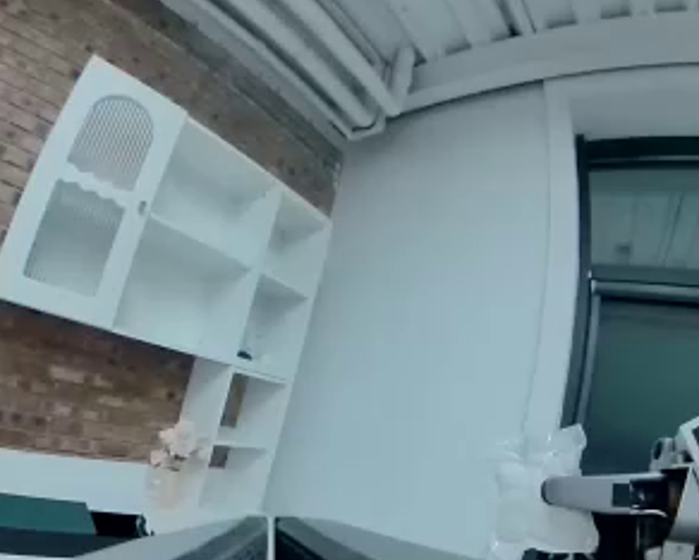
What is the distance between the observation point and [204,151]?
1.093m

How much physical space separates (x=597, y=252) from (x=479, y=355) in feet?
2.449

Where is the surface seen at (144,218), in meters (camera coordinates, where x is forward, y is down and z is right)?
(0.835, -0.172, -0.512)

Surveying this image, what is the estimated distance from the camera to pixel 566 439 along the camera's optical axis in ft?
0.995

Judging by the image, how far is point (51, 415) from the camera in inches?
32.58

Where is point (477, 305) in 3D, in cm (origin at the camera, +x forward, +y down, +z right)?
(136.1, 8.5, 47.7)

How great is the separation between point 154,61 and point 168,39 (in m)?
0.137

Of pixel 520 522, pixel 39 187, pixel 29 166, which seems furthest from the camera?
pixel 29 166

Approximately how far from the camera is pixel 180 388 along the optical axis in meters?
1.218

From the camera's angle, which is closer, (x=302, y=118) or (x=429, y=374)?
(x=429, y=374)

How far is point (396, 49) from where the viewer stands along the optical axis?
5.919 feet

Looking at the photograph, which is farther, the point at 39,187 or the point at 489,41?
the point at 489,41

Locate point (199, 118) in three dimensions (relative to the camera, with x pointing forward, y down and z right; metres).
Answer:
(1.341, -0.668, -0.567)

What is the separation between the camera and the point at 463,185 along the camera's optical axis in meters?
1.609

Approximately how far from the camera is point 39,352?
0.823 metres

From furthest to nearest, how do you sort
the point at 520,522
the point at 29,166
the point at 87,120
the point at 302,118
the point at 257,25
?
1. the point at 302,118
2. the point at 257,25
3. the point at 29,166
4. the point at 87,120
5. the point at 520,522

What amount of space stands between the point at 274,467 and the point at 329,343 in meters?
0.644

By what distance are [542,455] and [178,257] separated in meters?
1.172

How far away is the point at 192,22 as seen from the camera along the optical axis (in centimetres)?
131.7

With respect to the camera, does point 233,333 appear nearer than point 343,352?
Yes

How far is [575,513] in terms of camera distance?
0.876 feet

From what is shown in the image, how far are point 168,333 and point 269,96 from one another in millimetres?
1216

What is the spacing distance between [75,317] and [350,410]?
3.606 ft
